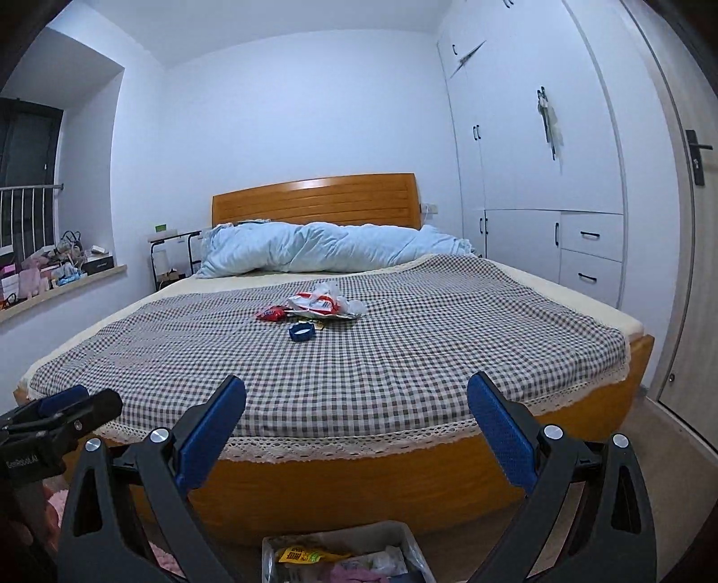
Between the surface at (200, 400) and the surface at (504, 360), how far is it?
Approximately 0.47 meters.
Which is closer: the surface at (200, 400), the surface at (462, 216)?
The surface at (200, 400).
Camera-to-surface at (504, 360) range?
Approximately 0.39 meters.
